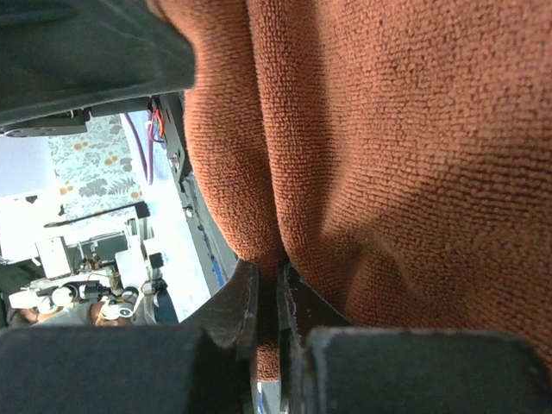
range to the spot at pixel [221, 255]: 12.1 inches
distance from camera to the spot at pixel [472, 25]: 2.7 inches
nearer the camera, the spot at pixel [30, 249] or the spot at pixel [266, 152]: The spot at pixel [266, 152]
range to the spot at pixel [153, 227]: 30.2 inches
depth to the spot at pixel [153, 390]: 1.2 inches
